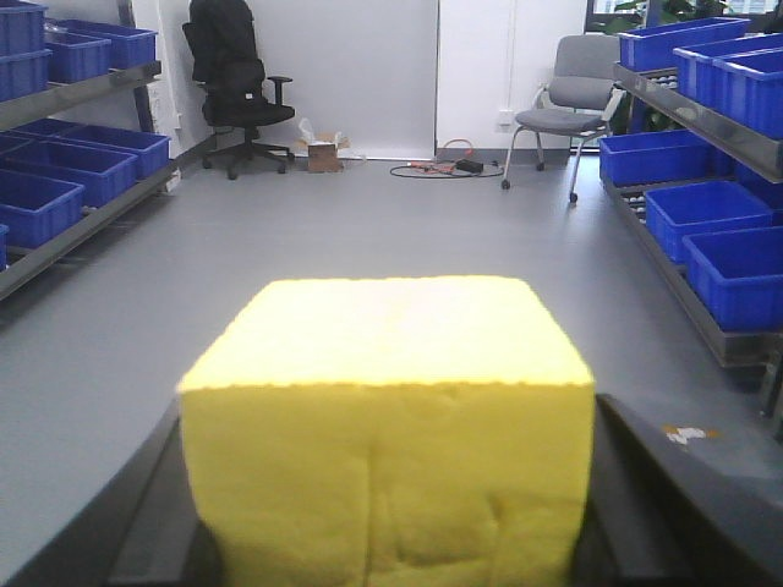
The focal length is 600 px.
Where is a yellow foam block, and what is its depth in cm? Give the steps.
Location: (388, 428)
Endpoints: (182, 431), (592, 431)
Apparent span = 592 − 182 = 410 px
Real span ≈ 5.2 cm
Distance = focal length × real span ÷ apparent span = 600 × 5.2 ÷ 410 = 7.6 cm
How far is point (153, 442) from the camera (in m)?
0.094
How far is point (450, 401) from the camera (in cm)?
7.5
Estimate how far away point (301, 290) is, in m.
0.106
